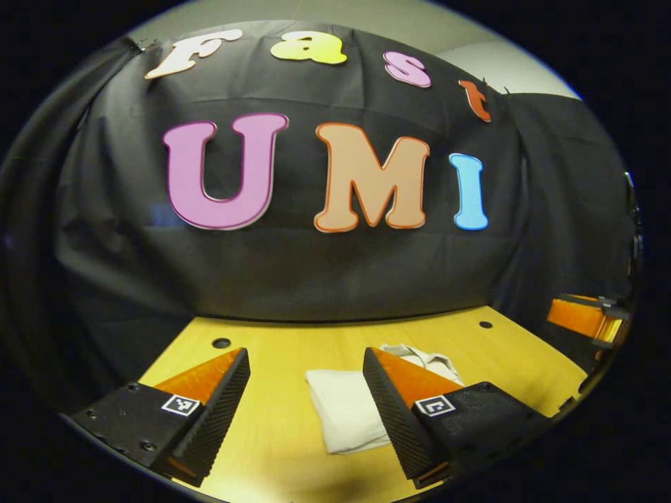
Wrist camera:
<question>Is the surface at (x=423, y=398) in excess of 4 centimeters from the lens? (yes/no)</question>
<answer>yes</answer>
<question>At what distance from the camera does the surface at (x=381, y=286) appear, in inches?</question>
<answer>Approximately 24.9 inches.</answer>
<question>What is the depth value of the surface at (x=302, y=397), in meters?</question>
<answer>The camera is 0.339 meters from the surface at (x=302, y=397).</answer>
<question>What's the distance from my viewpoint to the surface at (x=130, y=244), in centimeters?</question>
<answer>40.8 centimeters, roughly.</answer>
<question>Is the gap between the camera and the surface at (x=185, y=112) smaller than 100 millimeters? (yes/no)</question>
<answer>no</answer>
